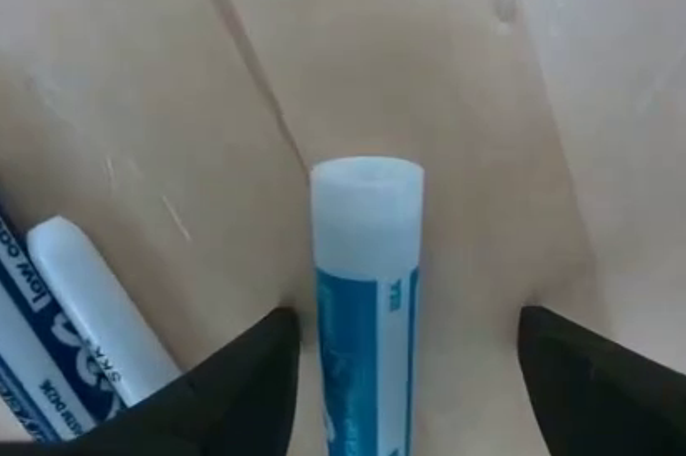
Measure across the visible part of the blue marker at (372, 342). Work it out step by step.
True size ≈ 1.5 cm
Opposite edges: (320, 342), (415, 342)
Size in pixels = 415 - 320 = 95 px
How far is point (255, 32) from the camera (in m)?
0.079
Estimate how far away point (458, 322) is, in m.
0.096
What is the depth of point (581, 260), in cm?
9.2
